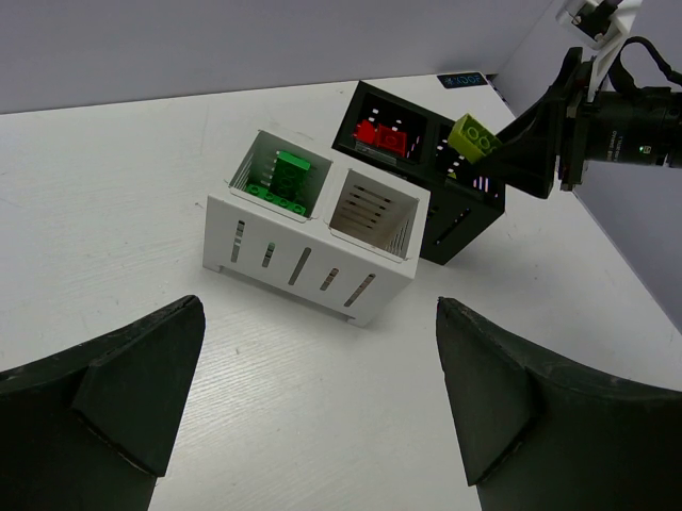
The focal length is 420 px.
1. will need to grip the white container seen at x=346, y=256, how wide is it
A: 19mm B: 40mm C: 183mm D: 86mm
C
